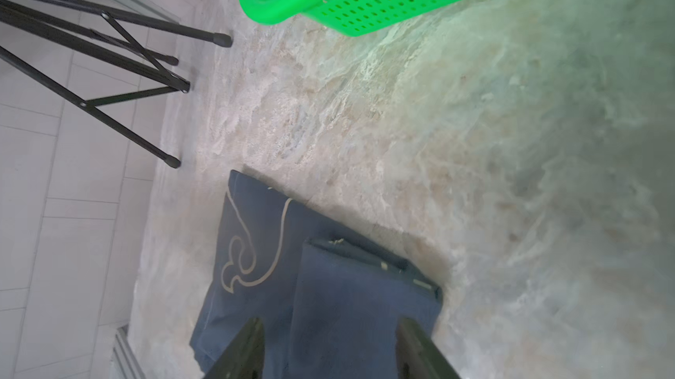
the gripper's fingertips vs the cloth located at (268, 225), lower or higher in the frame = lower
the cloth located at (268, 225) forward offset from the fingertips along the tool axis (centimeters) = 19
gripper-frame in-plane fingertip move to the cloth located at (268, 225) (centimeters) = 8 to the left, then 10 down
